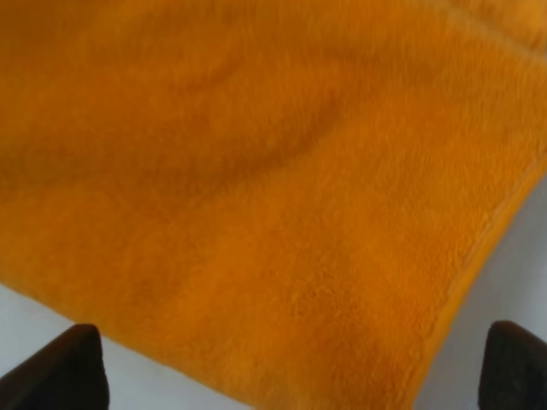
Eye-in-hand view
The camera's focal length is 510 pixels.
The towel at (x=257, y=171) — how far ahead of the fingertips along the approach axis in cm?
8.2 centimeters
is it lined up with the towel at (x=257, y=171) within 3 centimeters or not
Yes
